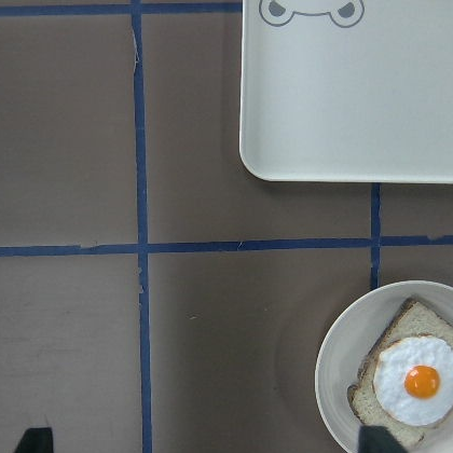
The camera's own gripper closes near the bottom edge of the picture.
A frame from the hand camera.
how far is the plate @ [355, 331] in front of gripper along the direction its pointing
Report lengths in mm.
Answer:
Approx. 355 millimetres.
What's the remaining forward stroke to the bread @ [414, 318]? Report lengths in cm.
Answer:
Approx. 34.2 centimetres.
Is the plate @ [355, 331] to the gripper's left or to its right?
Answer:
Right.
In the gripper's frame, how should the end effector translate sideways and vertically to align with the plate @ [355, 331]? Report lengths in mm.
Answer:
Right 184 millimetres, down 56 millimetres.
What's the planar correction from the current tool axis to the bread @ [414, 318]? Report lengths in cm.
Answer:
Right 23.8 centimetres, down 3.9 centimetres.
